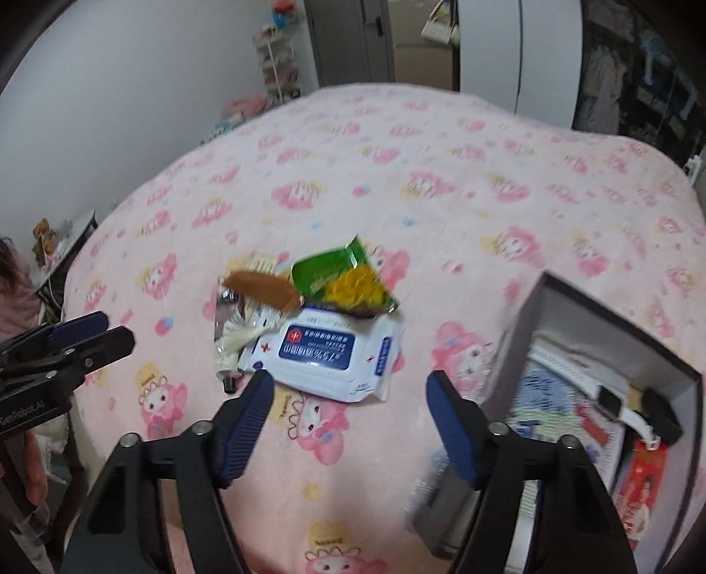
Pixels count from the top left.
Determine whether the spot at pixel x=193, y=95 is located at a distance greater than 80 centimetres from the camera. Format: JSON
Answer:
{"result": true}
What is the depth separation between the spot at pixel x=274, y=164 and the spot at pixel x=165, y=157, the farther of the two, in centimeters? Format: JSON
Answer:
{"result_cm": 92}
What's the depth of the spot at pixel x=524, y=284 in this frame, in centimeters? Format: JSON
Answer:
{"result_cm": 29}
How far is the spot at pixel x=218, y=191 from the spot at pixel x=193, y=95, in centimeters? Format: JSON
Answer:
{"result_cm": 178}
